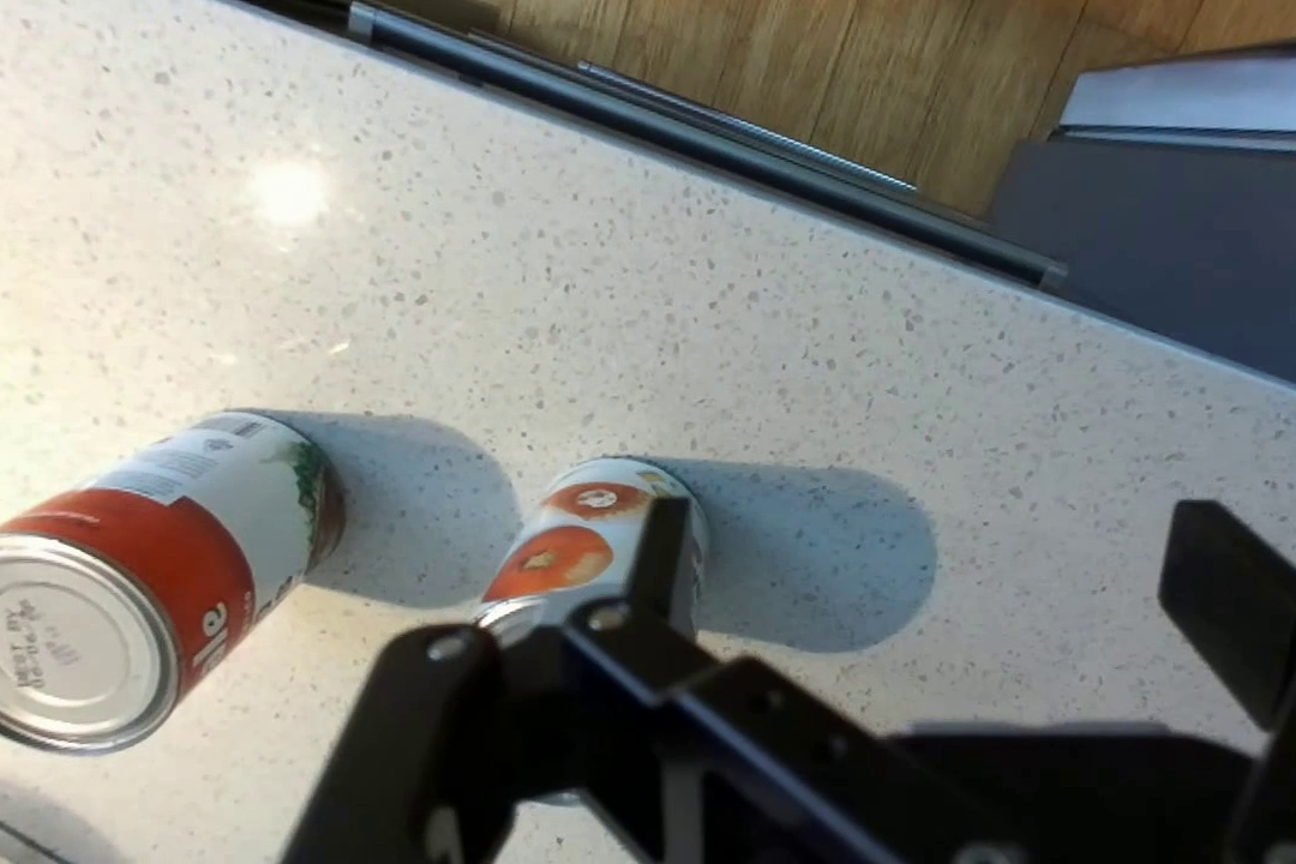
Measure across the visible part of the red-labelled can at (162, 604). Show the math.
Real size ≈ 7.2 cm
Opposite edges: (95, 477), (201, 677)
Size in pixels = √((201 − 95)² + (677 − 477)²) = 226 px
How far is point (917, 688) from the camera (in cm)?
39.1
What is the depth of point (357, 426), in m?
0.350
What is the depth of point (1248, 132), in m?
0.672
